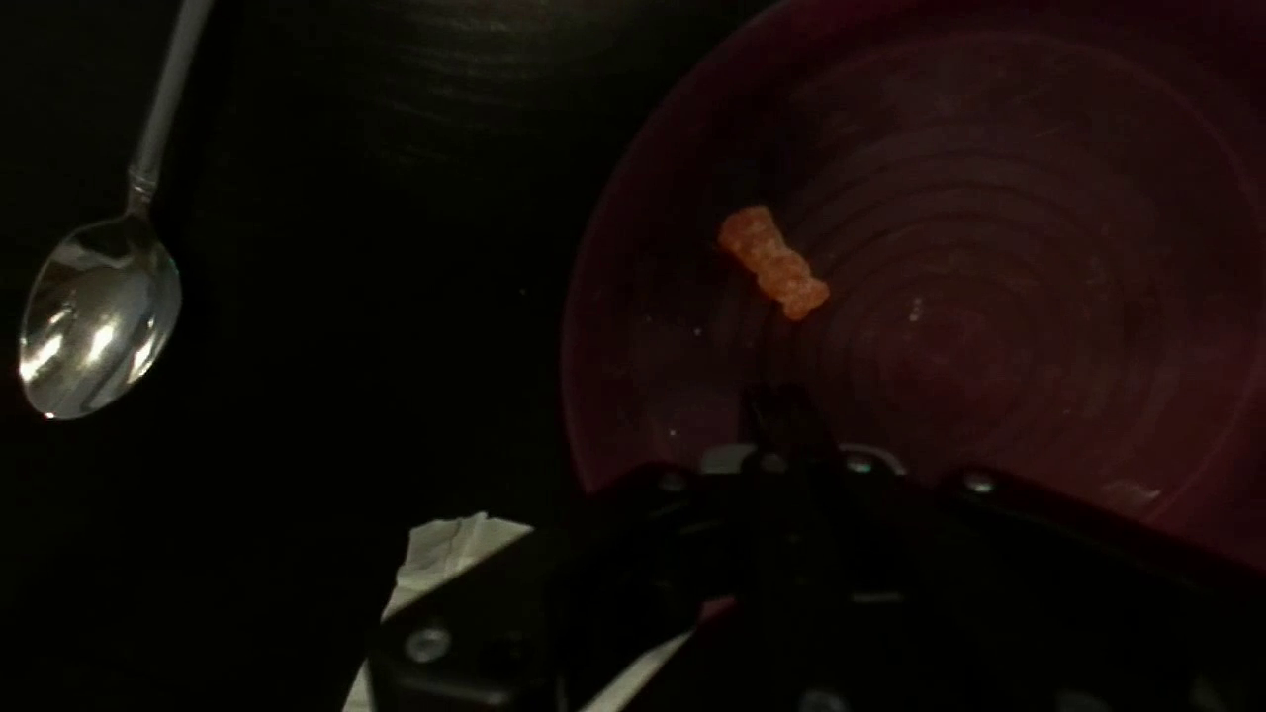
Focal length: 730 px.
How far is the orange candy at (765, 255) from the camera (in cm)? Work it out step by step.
True size ~ 3.2 cm
Edge pixels: (732, 213), (810, 313)
Apparent size = sqrt((810 - 732)**2 + (313 - 213)**2) = 127 px
Distance = focal length * true size / apparent size = 730 * 3.2 / 127 = 18.4 cm
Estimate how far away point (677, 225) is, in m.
0.179
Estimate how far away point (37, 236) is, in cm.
19.8
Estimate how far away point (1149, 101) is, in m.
0.160
